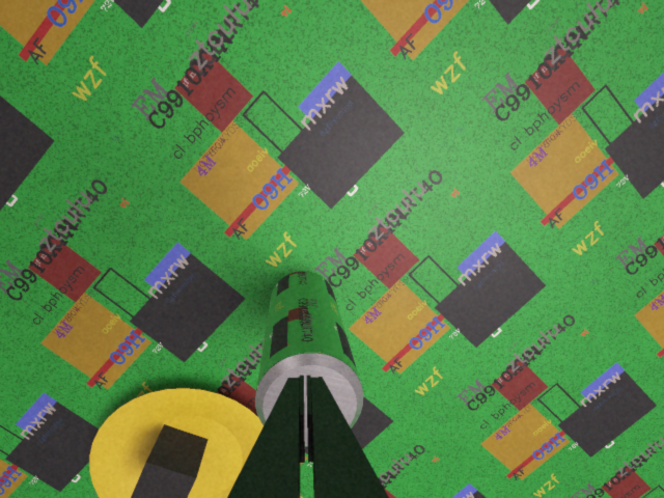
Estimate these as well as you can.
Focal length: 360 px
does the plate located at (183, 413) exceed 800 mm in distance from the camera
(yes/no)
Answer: no
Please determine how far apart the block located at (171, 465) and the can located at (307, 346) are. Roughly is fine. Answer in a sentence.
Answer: distance from the block located at (171, 465) to the can located at (307, 346) is roughly 200 mm
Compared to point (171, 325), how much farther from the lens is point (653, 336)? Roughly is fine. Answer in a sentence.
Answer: Point (653, 336) is farther from the camera than point (171, 325) by 51 mm.
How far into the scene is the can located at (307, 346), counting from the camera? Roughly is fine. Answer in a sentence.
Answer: The range from the camera to the can located at (307, 346) is 176 mm.
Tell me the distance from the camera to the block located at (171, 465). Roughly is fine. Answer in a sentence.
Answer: The depth of the block located at (171, 465) is 281 mm.
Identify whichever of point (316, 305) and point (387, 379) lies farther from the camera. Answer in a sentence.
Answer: Of point (316, 305) and point (387, 379), the one with the larger depth is point (387, 379).
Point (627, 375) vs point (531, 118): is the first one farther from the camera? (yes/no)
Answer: yes
